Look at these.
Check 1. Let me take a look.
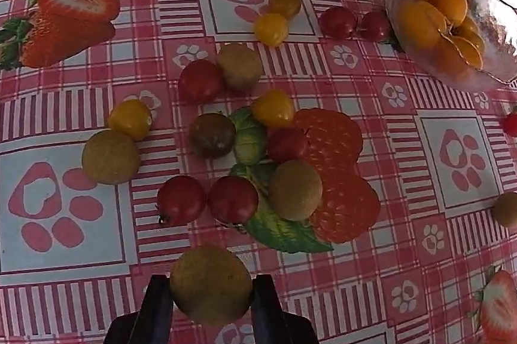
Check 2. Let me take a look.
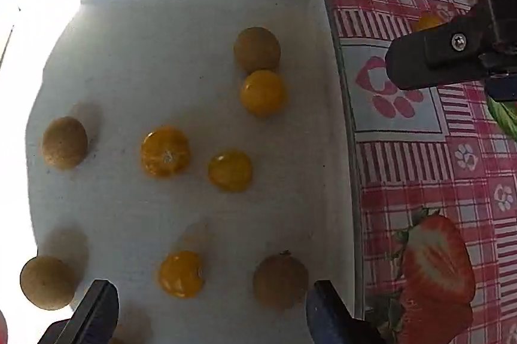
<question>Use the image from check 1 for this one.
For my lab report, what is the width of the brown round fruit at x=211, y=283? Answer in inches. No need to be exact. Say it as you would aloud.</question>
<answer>One inch</answer>
